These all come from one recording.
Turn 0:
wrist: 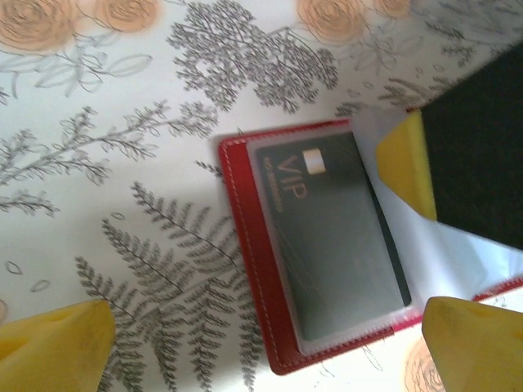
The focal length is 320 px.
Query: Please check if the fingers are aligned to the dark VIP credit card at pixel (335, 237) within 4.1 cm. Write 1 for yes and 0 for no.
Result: 1
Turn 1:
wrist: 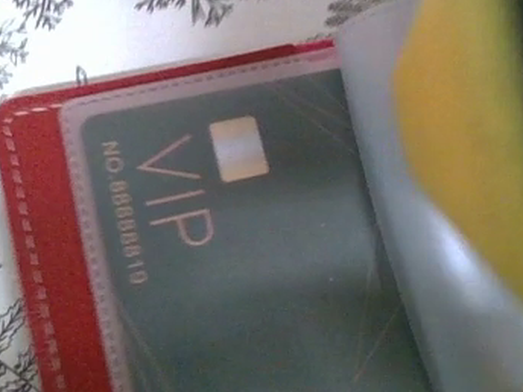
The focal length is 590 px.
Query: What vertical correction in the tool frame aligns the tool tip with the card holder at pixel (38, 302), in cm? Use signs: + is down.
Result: -0.6
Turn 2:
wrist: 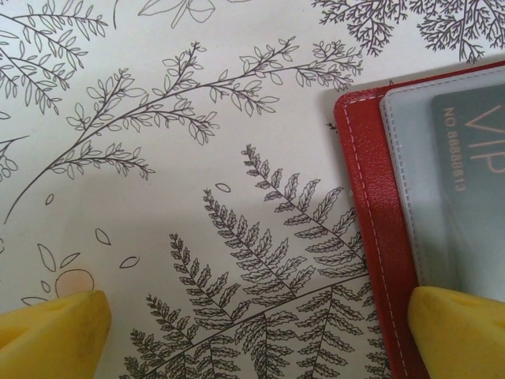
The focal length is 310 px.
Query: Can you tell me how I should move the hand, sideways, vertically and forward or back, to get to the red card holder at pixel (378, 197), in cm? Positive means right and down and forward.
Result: [+3.6, -2.8, +1.5]
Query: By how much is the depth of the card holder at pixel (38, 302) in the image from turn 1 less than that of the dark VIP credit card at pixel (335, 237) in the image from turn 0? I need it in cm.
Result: 4.0
